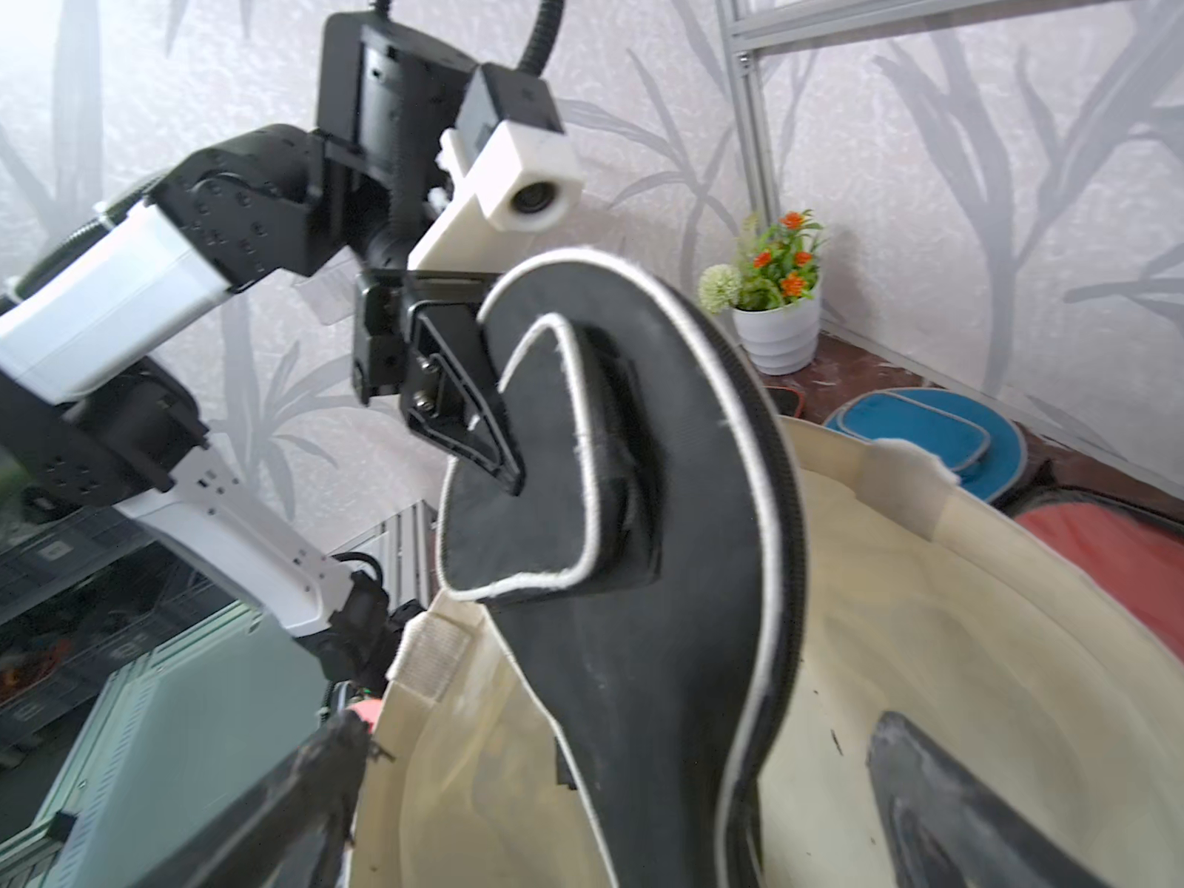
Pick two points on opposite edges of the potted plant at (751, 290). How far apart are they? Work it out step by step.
True size: about 15.5 cm
Edges: (698, 290), (815, 292)
Size in pixels = sqrt((815 - 698)^2 + (292 - 290)^2) = 117 px
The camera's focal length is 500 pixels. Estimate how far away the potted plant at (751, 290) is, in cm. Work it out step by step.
Distance from the camera = focal length * true size / size in pixels = 500 * 15.5 / 117 = 66.2 cm
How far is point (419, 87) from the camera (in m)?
0.224
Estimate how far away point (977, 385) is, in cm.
62.1
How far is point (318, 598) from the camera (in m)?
0.489
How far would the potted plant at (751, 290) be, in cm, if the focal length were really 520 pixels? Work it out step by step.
Distance from the camera = focal length * true size / size in pixels = 520 * 15.5 / 117 = 68.9 cm
